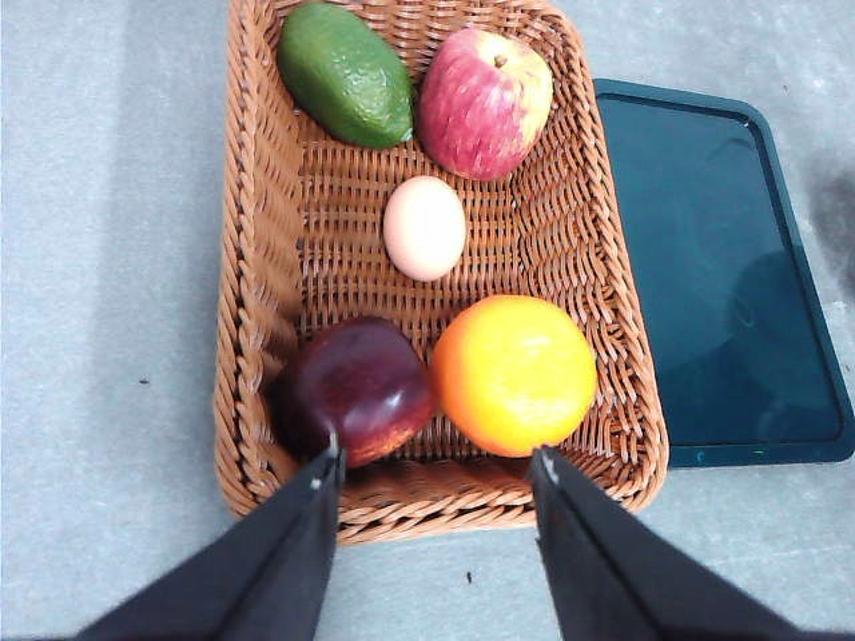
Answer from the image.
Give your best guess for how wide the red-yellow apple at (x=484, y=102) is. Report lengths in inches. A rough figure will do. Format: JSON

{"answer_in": 3}

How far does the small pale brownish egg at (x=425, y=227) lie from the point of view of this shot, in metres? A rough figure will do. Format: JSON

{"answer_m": 0.30}

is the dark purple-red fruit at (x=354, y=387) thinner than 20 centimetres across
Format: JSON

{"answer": true}

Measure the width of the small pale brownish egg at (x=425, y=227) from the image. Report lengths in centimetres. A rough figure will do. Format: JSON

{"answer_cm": 4}

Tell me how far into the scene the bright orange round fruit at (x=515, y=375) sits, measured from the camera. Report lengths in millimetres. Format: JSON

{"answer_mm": 264}

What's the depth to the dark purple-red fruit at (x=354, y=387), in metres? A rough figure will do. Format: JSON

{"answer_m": 0.24}

